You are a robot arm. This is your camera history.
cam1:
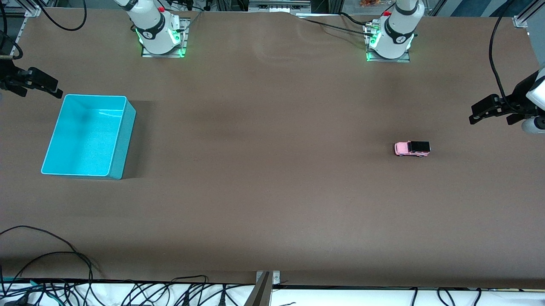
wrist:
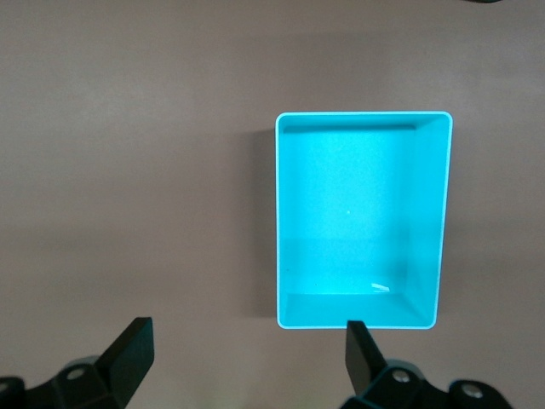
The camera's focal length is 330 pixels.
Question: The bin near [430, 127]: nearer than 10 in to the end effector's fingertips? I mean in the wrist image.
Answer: No

